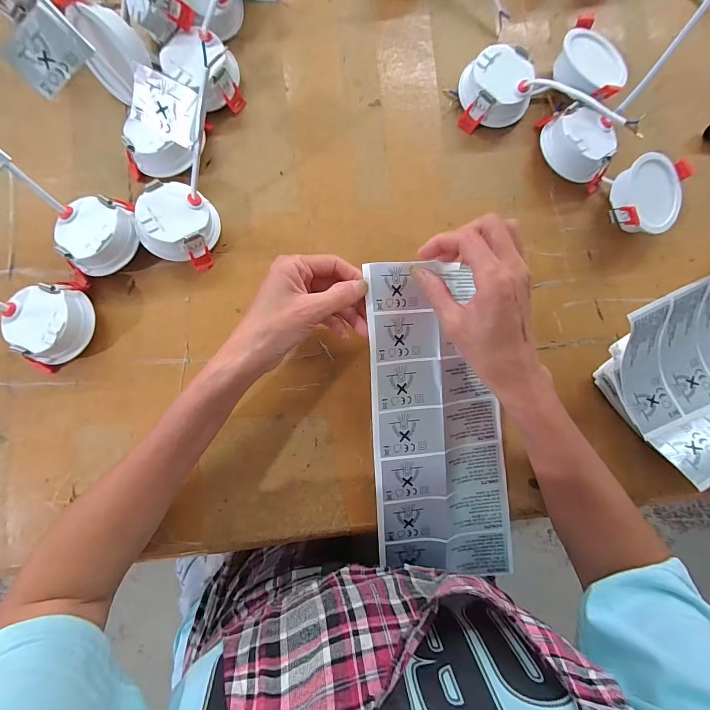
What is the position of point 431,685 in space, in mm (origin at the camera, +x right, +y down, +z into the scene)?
(45, 194, 203)

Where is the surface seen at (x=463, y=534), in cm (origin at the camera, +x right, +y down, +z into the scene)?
(10.2, 16.9, 32.5)

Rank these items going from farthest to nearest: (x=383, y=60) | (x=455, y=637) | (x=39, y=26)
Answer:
(x=383, y=60)
(x=39, y=26)
(x=455, y=637)

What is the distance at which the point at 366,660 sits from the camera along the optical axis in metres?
0.203

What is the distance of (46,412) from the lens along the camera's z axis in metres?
0.320

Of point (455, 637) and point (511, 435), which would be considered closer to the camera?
point (455, 637)

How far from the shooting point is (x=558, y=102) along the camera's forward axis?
359mm

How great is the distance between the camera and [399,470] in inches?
12.05

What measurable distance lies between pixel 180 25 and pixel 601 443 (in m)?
0.562

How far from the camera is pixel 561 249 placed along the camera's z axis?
0.349m

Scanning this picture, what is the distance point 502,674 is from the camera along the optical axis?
0.654 feet

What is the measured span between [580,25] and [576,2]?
0.233 feet

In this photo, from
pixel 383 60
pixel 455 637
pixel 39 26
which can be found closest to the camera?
pixel 455 637

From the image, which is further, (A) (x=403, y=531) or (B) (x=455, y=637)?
(A) (x=403, y=531)

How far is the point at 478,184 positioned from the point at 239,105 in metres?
0.253

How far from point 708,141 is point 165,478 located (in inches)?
24.04

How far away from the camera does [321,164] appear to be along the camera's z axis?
346mm

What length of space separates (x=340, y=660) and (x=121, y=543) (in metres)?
0.178

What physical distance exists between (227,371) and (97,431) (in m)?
0.178

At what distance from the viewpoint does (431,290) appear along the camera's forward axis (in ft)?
0.892

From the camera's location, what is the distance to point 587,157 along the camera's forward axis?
0.321 m

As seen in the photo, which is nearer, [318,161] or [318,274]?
[318,274]

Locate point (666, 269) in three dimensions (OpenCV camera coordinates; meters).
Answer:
(0.318, -0.088, 0.352)
